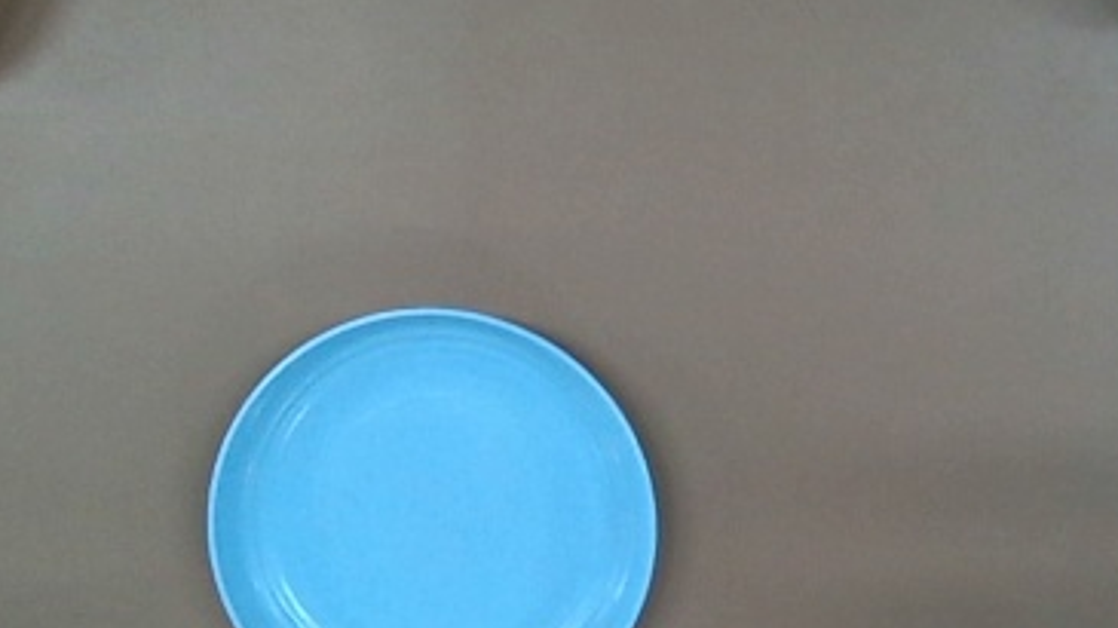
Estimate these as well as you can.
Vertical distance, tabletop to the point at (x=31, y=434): 0 in
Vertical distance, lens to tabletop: 21 in
